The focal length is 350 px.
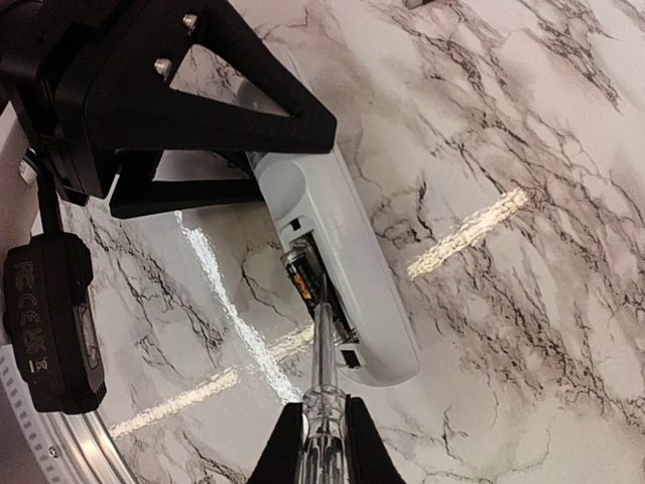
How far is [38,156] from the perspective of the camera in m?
0.092

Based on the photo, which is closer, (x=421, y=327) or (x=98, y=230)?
(x=421, y=327)

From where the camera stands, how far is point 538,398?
136 mm

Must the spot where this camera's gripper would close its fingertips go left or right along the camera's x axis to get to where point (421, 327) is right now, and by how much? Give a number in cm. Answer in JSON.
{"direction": "right", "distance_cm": 4.7}

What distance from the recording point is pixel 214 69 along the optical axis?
0.189 meters

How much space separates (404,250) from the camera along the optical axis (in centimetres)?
15.8

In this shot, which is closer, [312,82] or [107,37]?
[107,37]

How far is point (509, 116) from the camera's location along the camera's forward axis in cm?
15.2

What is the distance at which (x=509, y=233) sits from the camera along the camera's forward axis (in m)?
0.148

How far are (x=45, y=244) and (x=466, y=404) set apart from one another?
18.1 centimetres

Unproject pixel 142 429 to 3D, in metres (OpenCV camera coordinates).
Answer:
(-0.109, 0.119, 0.179)

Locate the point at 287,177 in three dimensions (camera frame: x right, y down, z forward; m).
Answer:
(-0.010, -0.023, 0.126)

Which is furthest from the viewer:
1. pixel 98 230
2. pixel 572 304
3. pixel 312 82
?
pixel 98 230

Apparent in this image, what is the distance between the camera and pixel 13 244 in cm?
8.5

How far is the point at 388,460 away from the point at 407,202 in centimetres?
12.0

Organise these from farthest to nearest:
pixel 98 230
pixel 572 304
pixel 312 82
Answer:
pixel 98 230
pixel 312 82
pixel 572 304

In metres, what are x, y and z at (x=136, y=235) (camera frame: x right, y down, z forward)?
(-0.106, -0.003, 0.189)

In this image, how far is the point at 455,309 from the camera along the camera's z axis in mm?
150

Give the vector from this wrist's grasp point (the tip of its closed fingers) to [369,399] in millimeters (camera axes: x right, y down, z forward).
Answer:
(24, 26, 60)

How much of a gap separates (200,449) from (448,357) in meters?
0.147

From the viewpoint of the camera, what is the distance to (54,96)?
0.208 ft

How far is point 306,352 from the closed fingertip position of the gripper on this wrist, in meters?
0.069

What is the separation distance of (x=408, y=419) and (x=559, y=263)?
10.6cm

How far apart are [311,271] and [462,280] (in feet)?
0.237

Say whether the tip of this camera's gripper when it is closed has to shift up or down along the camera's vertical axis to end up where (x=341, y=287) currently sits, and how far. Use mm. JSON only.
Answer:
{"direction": "up", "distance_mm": 34}

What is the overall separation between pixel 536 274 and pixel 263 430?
15.9 cm

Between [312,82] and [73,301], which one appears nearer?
[73,301]
